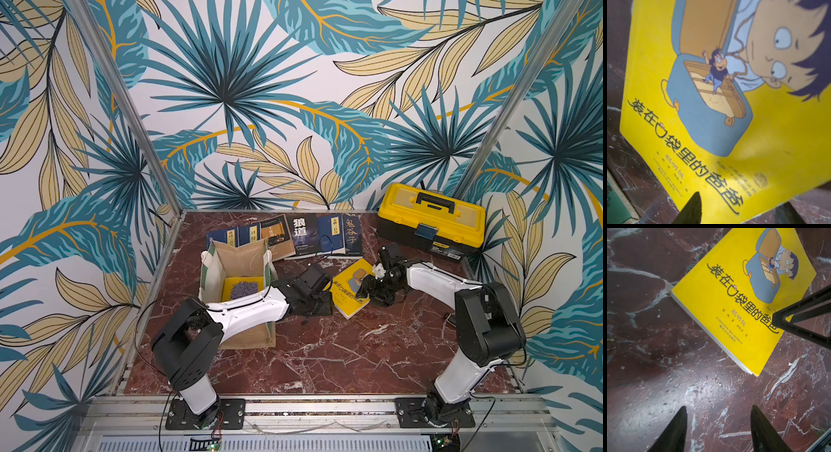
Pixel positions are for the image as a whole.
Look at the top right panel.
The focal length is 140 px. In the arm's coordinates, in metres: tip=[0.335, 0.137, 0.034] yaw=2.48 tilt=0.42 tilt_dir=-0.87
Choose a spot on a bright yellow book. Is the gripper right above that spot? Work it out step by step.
Bright yellow book: at (809, 137)
Spot straight below the gripper: (739, 195)
Offset right in the image ≈ 0.036 m
Offset up in the image ≈ 0.051 m
Image right, in the arm's axes = (cos(yaw), sin(yaw)) = (cos(2.48), sin(2.48)) = (-0.789, 0.614)
Image up, in the arm's axes = (-sin(yaw), cos(yaw)) = (-0.614, -0.789)
Move = offset right · image right + offset up · image up = 0.036 · (-0.789, 0.614) + 0.051 · (-0.614, -0.789) = (-0.060, -0.018) m
Goal = tip + move = (0.335, 0.137) + (-0.060, -0.018) = (0.275, 0.119) m
Distance to move = √((-0.060)² + (-0.018)²) = 0.063 m
Lined up (within 0.02 m)? 0.063 ≥ 0.02, so no
